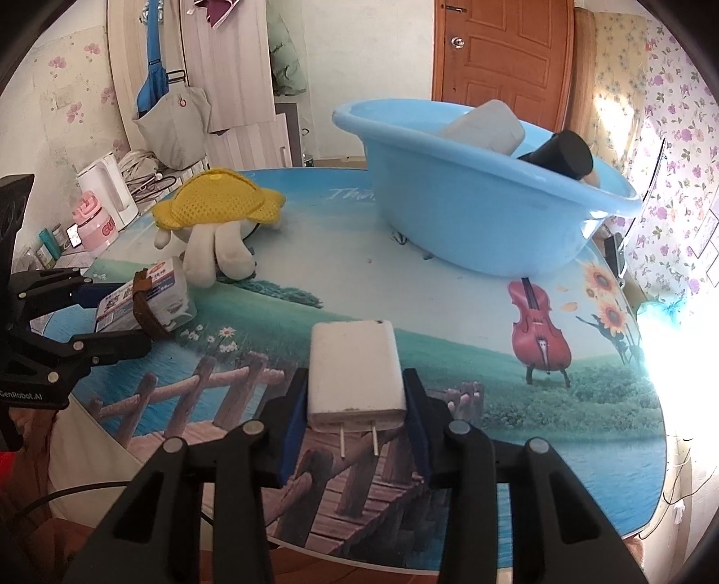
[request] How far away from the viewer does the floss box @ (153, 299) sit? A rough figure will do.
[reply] About 13cm from the camera.
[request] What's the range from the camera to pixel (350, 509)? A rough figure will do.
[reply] Maybe 9cm.
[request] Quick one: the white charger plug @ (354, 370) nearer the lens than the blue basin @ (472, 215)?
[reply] Yes
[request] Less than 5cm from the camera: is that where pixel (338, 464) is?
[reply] No
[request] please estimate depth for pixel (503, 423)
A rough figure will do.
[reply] Roughly 11cm.
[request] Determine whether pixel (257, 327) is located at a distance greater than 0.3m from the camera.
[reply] No
